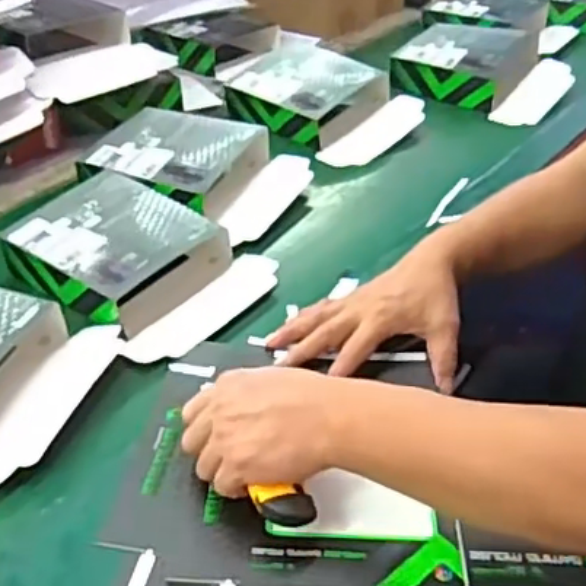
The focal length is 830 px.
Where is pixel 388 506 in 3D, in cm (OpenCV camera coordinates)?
(7.2, 16.1, 63.7)

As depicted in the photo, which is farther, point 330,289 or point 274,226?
point 274,226

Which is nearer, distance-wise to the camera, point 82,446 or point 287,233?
point 82,446

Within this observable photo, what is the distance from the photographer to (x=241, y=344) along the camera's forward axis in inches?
31.73

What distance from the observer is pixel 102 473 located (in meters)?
0.673

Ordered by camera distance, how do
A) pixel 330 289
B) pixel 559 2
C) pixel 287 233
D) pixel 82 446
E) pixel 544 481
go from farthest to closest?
1. pixel 559 2
2. pixel 287 233
3. pixel 330 289
4. pixel 82 446
5. pixel 544 481

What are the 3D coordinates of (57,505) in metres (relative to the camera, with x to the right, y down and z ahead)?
(-0.181, 0.162, 0.647)

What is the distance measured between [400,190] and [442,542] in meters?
0.558

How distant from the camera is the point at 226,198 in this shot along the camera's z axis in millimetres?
1030

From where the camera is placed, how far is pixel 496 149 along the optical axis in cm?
115.9

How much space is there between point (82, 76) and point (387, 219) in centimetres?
46.3

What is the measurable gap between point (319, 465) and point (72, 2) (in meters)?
0.824

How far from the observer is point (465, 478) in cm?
55.9

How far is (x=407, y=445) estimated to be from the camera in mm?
576

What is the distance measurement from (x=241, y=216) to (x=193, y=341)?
0.766 feet

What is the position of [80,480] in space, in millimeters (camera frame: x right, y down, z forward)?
(-168, 148, 667)

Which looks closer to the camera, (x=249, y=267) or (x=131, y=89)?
(x=249, y=267)

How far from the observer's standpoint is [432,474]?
1.870ft

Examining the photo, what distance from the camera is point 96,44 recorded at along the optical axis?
118.7 cm

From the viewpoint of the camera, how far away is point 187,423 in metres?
0.664

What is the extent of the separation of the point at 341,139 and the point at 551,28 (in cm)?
68.0

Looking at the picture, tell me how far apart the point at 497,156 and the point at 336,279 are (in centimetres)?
38.0

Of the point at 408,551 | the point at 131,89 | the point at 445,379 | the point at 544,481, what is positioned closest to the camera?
the point at 544,481
